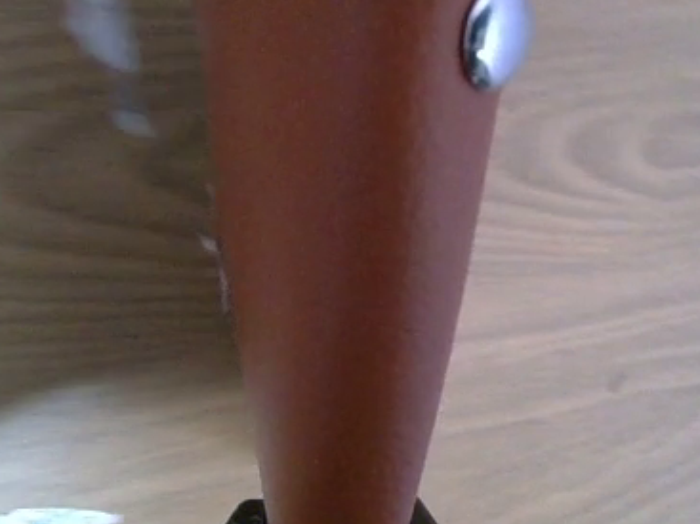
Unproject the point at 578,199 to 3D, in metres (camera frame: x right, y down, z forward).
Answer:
(0.050, -0.014, 0.165)

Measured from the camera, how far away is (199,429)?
129 millimetres

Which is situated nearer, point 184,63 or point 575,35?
point 184,63

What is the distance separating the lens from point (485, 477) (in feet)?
0.567

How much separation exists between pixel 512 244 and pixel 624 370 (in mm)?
58

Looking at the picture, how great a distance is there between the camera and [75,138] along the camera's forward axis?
0.348 feet

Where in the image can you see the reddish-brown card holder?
(342, 206)

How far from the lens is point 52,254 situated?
0.108m

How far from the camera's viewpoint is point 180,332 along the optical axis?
12.2 cm

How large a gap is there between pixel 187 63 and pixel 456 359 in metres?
0.083

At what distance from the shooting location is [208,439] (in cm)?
13.1

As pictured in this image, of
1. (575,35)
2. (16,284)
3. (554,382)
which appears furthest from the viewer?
(554,382)

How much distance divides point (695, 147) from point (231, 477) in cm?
13.3

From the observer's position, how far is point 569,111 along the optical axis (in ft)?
0.513

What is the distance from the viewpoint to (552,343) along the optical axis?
173mm

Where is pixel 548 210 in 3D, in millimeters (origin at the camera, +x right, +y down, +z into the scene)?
(42, -11, 161)

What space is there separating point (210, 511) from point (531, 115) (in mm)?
99

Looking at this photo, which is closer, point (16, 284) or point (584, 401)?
point (16, 284)
